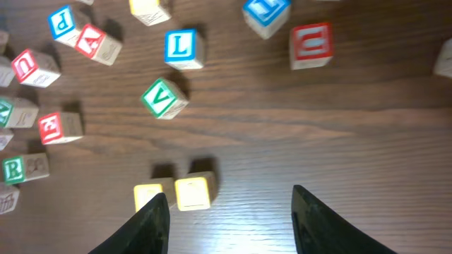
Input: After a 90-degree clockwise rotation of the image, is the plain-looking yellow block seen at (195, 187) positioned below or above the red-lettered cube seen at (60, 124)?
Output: below
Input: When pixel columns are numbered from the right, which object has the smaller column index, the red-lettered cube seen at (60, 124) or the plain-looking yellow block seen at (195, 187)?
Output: the plain-looking yellow block
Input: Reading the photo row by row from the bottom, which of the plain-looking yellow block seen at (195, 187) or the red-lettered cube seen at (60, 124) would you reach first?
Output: the plain-looking yellow block
